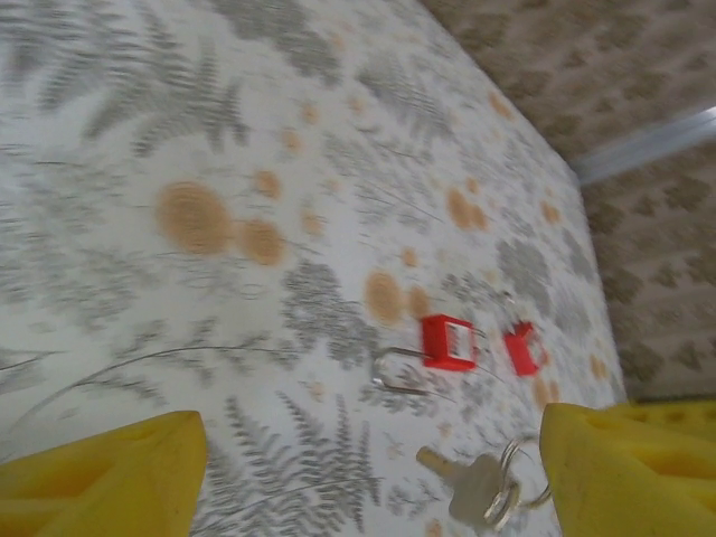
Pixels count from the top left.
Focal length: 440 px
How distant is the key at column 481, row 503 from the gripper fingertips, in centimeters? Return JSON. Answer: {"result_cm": 7.7}
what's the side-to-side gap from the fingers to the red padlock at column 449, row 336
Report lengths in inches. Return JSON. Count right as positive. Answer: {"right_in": 2.5}
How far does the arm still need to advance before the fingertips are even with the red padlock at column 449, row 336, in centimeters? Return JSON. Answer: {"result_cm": 20.6}
